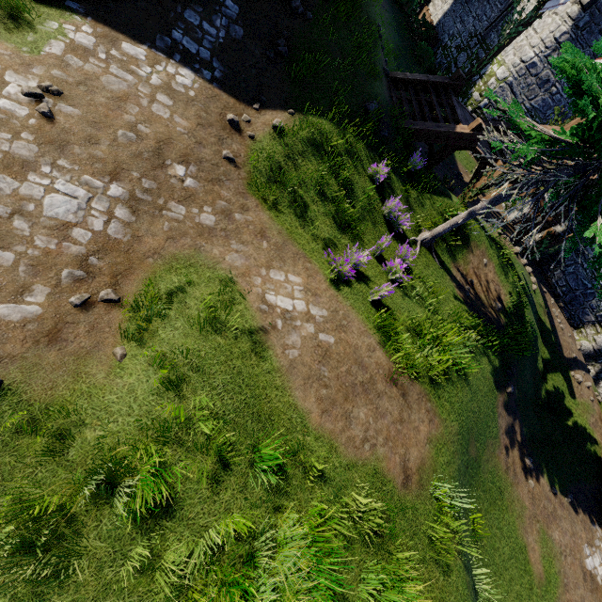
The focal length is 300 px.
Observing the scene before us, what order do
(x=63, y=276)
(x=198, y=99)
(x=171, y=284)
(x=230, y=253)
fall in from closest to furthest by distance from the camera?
(x=63, y=276), (x=171, y=284), (x=230, y=253), (x=198, y=99)

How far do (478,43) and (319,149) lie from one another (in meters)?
21.5

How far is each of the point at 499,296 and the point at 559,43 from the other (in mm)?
15889

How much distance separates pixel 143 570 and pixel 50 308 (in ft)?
11.4

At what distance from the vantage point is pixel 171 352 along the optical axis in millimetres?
4398

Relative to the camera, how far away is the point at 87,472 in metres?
3.36

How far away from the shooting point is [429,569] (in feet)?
16.2

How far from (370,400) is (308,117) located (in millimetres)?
6992

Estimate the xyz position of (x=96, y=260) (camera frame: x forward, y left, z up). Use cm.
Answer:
(464, 315, 63)

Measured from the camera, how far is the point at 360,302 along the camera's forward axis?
6664mm

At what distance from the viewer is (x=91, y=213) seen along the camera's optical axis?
4.74 m

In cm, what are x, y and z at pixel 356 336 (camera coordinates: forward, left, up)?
(613, -114, -72)

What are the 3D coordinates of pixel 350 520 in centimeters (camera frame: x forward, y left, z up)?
(454, -74, -331)

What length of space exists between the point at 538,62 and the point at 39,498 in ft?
86.2

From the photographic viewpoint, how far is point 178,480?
3.77 metres

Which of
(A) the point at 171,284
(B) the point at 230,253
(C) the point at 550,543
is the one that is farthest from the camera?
(C) the point at 550,543

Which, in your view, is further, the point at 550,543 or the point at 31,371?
the point at 550,543

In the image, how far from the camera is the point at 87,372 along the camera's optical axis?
4.08 m

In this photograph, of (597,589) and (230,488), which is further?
(597,589)

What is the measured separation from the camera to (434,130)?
10.4m

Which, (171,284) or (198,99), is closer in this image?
(171,284)

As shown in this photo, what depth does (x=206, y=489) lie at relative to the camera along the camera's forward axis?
384 centimetres

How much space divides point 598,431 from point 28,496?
18.6 meters
